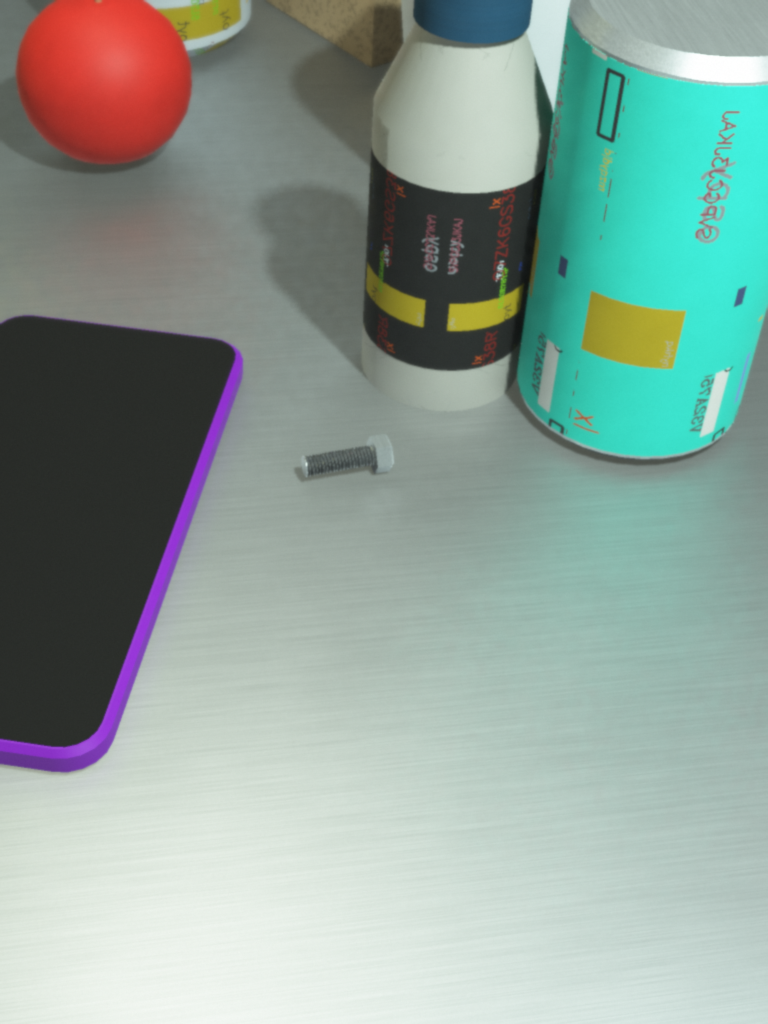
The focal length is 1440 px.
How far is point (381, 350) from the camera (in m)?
0.420
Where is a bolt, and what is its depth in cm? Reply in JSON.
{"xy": [352, 458], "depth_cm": 39.8}
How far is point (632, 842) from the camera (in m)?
0.318
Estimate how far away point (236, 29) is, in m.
0.586
